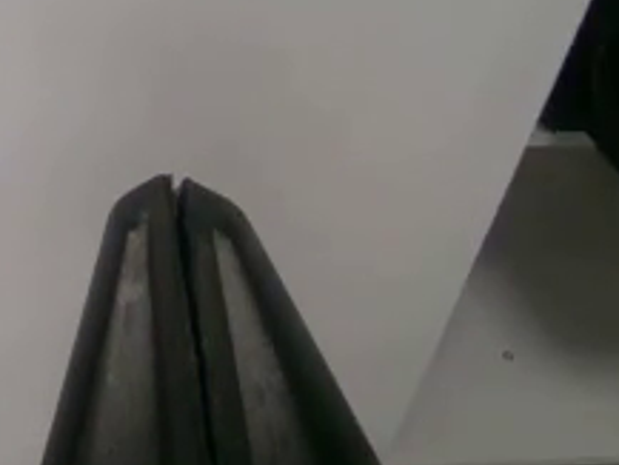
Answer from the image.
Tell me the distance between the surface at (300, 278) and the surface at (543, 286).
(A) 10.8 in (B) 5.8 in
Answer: (A)
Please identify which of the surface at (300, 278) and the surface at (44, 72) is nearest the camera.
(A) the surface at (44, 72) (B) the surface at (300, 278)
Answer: (A)
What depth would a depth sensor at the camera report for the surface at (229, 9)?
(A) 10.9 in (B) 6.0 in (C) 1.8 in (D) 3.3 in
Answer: (A)
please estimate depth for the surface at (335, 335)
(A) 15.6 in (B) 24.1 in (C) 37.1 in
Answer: (A)
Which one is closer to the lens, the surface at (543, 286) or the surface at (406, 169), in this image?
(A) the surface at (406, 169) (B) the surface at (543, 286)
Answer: (A)
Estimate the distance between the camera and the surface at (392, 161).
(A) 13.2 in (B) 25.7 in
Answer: (A)
